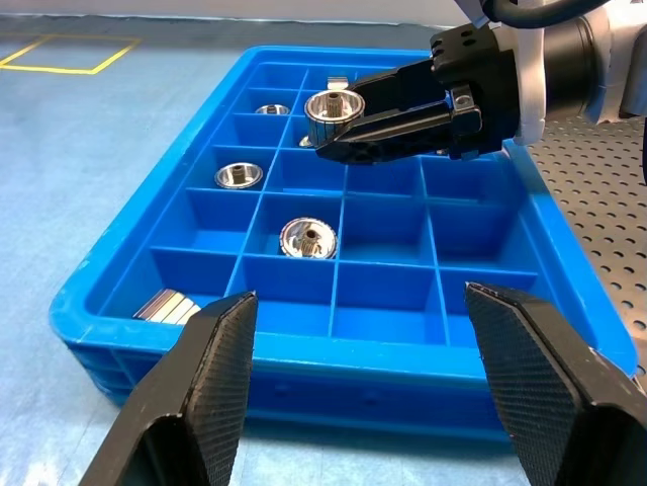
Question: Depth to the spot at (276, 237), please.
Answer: ~25.2 centimetres

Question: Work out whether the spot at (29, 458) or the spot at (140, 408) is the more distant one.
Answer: the spot at (29, 458)

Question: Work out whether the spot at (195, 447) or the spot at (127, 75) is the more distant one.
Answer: the spot at (127, 75)

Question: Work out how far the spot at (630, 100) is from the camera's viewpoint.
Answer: ~18.4 centimetres

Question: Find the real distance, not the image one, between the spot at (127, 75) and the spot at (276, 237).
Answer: ~36.6 centimetres

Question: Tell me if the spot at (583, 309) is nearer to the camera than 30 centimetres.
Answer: yes

